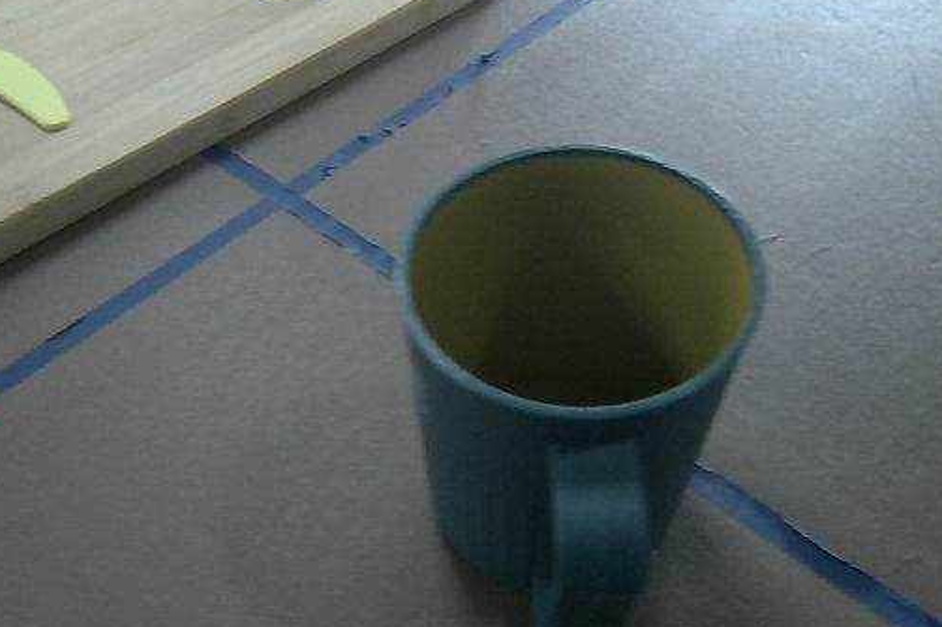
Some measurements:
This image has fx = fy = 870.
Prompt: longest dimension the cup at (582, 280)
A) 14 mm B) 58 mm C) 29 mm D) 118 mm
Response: D

